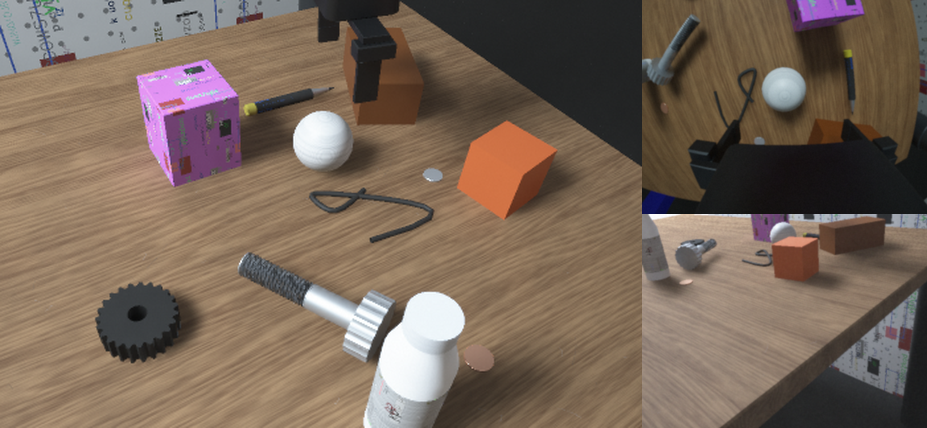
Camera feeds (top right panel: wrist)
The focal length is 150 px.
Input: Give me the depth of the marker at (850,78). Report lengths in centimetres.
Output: ~20.3 centimetres
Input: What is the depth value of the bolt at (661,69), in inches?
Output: ~6.6 inches
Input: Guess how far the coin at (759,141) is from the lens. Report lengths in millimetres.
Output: ~251 millimetres
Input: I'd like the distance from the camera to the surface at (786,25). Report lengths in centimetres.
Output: ~18.3 centimetres
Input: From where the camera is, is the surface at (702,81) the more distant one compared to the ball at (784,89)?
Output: yep
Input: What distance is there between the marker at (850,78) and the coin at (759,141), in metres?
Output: ~0.181 metres
